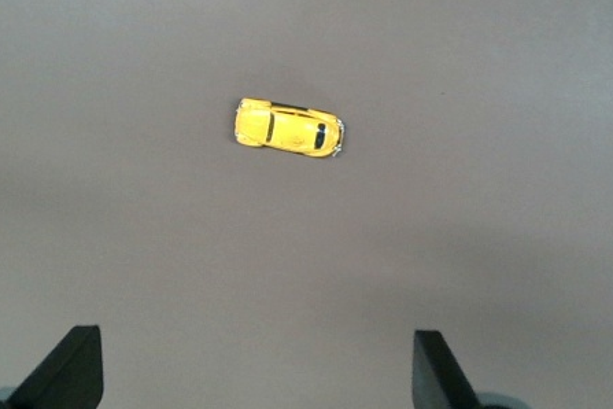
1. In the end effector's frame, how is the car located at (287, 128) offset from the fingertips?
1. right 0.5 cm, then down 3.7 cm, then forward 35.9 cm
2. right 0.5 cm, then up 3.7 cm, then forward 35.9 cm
2.
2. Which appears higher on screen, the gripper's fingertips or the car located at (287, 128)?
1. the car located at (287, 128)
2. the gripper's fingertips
1.
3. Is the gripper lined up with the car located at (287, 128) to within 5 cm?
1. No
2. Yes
2.
